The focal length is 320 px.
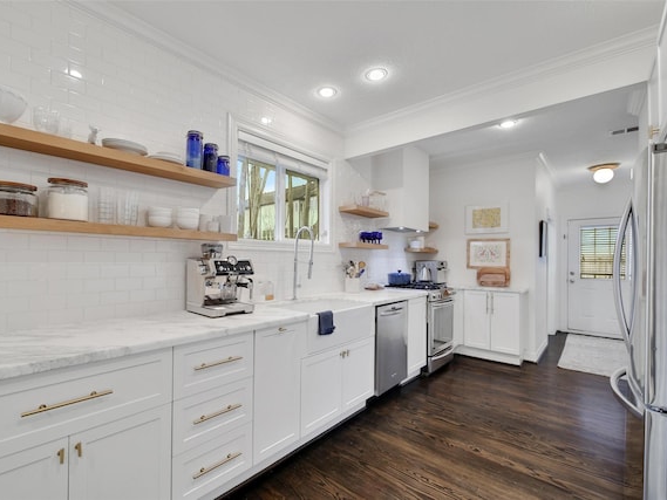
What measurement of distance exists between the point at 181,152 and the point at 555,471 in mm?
3163

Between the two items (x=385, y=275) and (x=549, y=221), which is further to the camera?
(x=549, y=221)

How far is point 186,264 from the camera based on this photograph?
2156 millimetres

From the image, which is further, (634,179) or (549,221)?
(549,221)

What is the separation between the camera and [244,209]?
2.70 metres

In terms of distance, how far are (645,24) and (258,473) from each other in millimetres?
3508

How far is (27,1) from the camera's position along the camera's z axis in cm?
158

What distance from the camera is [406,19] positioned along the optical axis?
6.27 ft

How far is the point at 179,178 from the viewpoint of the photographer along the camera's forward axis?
2.07m

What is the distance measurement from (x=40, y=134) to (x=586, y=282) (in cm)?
755

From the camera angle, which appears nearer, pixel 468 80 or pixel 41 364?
pixel 41 364

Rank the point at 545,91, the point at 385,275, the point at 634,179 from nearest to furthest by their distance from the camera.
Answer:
the point at 634,179 < the point at 545,91 < the point at 385,275

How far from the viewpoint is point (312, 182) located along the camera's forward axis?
3352 mm

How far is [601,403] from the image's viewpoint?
2952 millimetres

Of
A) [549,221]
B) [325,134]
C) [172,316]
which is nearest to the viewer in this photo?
[172,316]

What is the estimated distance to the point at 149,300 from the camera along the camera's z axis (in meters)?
1.98

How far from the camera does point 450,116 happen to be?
9.21 ft

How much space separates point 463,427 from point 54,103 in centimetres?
335

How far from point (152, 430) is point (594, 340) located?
21.6 ft

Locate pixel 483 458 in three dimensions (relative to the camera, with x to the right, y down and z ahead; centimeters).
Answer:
(98, 137, 211)

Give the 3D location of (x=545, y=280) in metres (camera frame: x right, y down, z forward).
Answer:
(3.33, 0.48, 5.08)

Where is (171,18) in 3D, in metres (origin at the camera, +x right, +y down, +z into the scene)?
(-0.97, -1.39, 1.92)

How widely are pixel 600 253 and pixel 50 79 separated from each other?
7574mm
